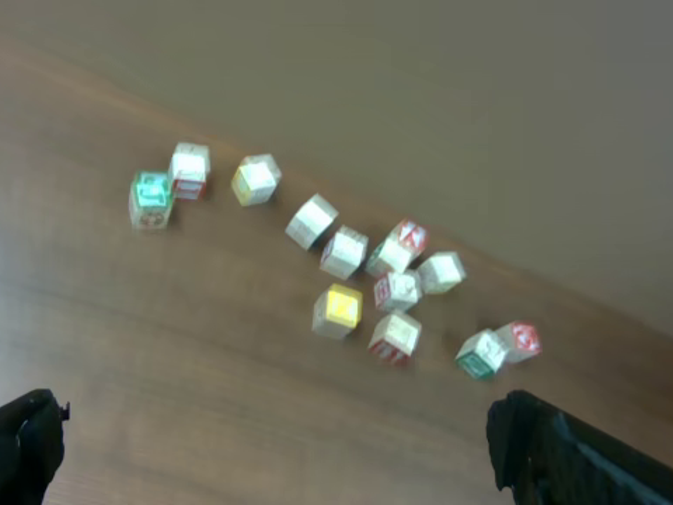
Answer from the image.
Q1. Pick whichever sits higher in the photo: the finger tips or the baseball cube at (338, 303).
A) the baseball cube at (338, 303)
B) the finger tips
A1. A) the baseball cube at (338, 303)

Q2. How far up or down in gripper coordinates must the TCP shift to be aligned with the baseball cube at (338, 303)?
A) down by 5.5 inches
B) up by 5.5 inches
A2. A) down by 5.5 inches

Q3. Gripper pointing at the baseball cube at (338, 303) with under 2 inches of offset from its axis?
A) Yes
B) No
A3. B) No

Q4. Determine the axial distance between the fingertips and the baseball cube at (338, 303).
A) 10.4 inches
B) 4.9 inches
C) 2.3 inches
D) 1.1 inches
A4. A) 10.4 inches

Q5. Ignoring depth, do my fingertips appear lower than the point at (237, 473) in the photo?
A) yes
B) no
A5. B) no

